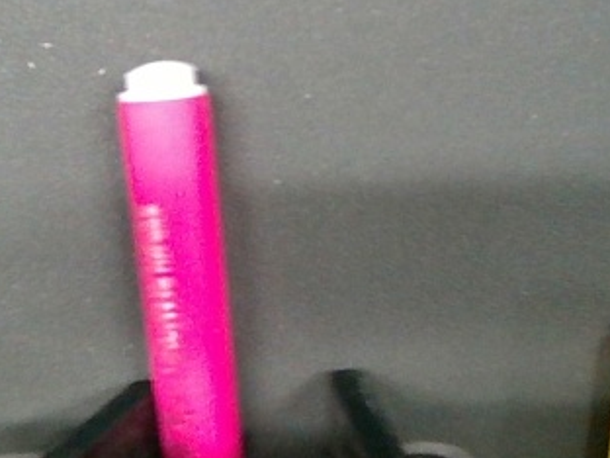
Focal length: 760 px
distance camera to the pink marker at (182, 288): 5.2 in.
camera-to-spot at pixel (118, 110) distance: 5.7 in.
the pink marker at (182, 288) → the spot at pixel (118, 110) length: 1.5 in.
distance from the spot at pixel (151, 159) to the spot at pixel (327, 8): 1.8 in.
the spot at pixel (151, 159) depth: 5.0 in.
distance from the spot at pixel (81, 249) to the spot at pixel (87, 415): 1.4 in.
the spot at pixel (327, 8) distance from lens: 5.7 in.
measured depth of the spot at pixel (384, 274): 6.2 in.
